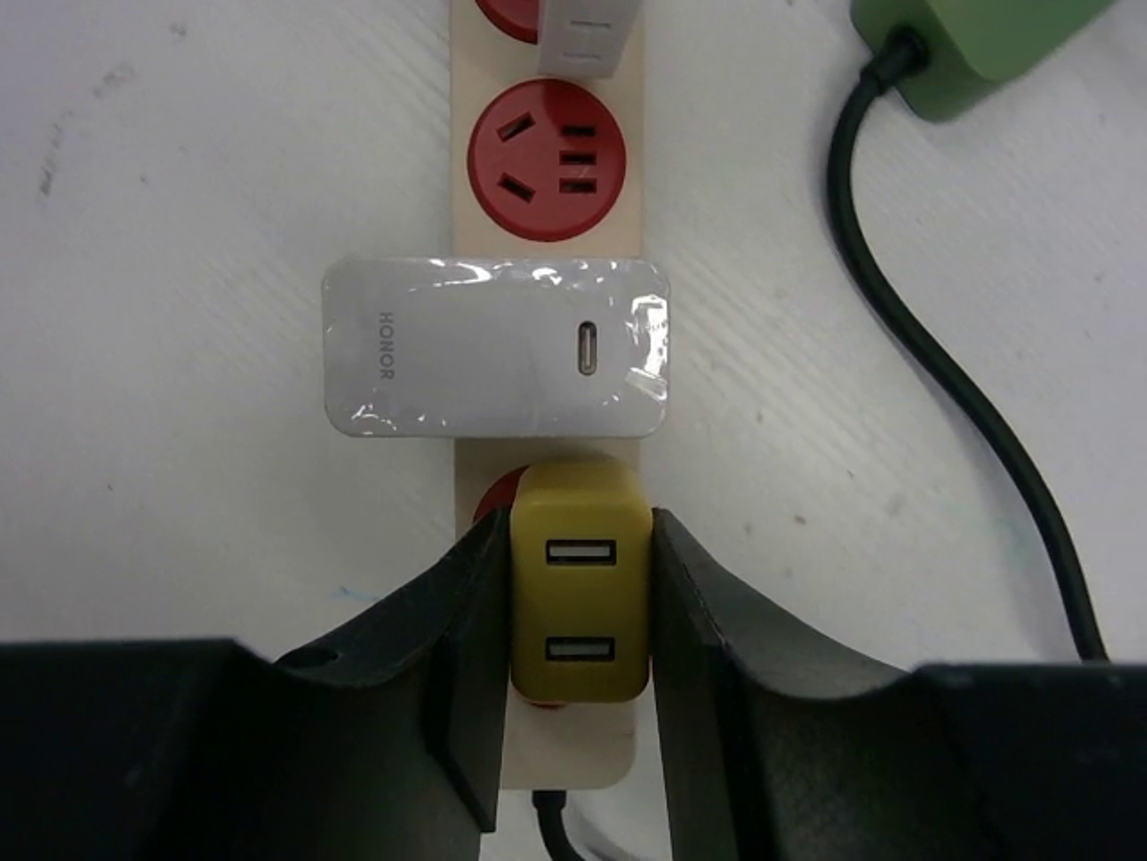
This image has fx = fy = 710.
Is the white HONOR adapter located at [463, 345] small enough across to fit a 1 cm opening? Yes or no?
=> no
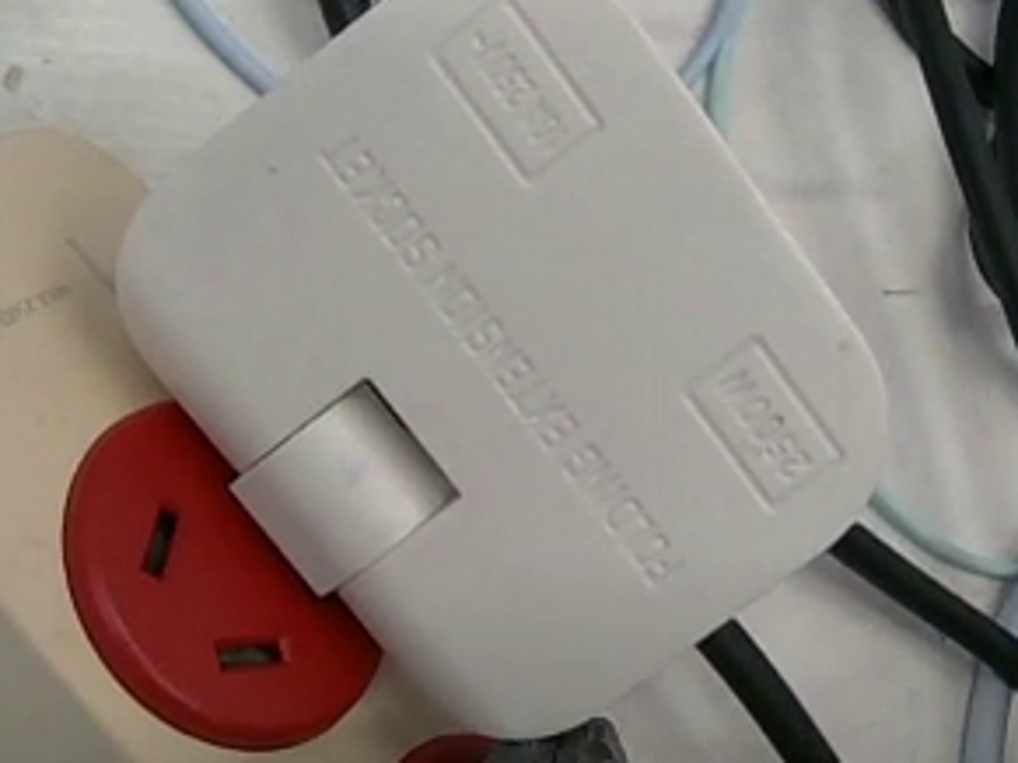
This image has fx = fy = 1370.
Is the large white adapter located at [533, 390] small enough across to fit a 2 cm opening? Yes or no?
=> no
